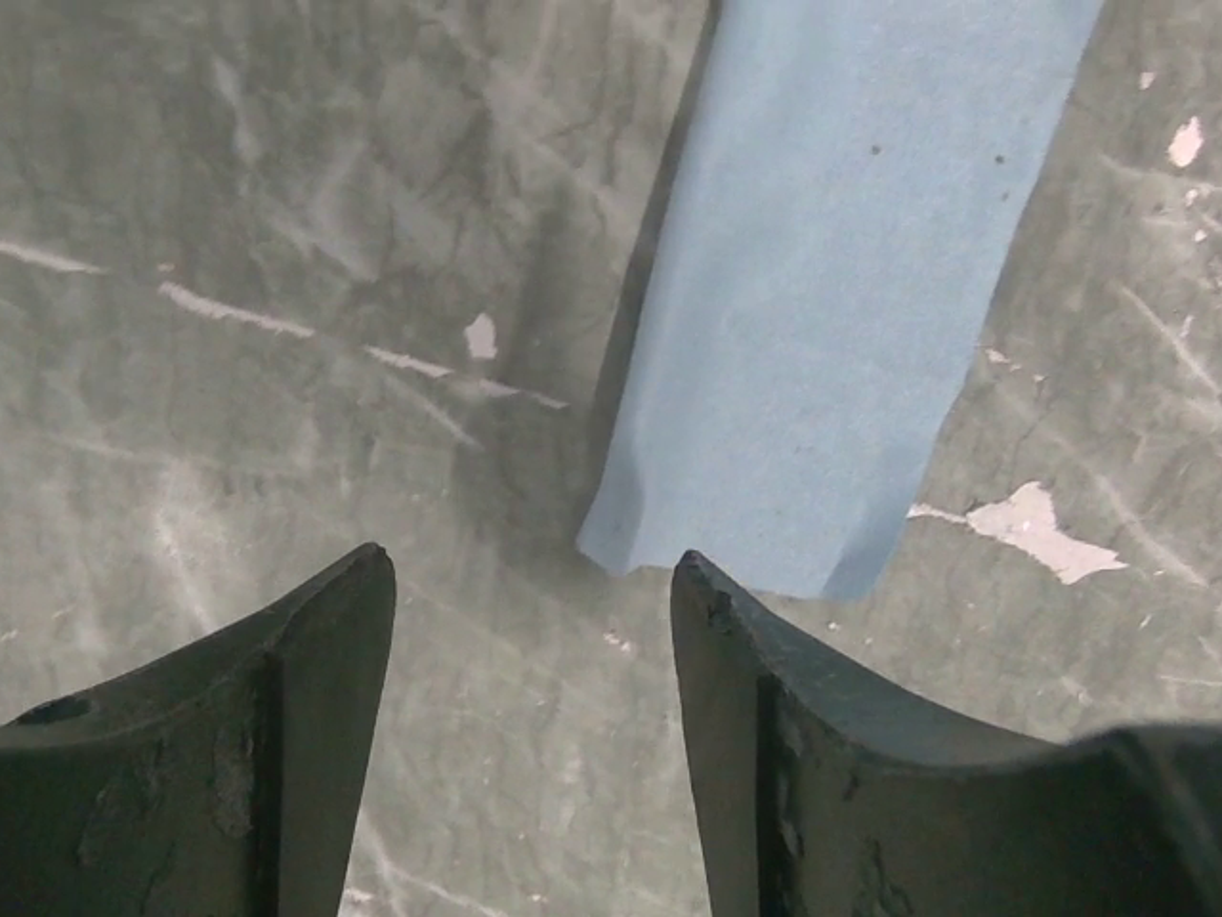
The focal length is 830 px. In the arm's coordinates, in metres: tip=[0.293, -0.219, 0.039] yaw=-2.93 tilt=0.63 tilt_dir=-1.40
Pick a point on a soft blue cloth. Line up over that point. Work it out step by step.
Soft blue cloth: at (877, 113)
Going straight down, the gripper lands at: (531, 509)
Error right in the image ≈ 0.065 m
Error up in the image ≈ 0.079 m
Image right, in the arm's axes = (cos(yaw), sin(yaw)) = (cos(-2.93), sin(-2.93)) = (-0.978, -0.210)
Image up, in the arm's axes = (-sin(yaw), cos(yaw)) = (0.210, -0.978)
Move = error right · image right + error up · image up = 0.065 · (-0.978, -0.210) + 0.079 · (0.210, -0.978) = (-0.047, -0.091) m
Goal = tip + move = (0.293, -0.219) + (-0.047, -0.091) = (0.246, -0.310) m
Distance to move = √((-0.047)² + (-0.091)²) = 0.102 m
Lined up to begin with (within 0.02 m)? 0.102 ≥ 0.02, so no
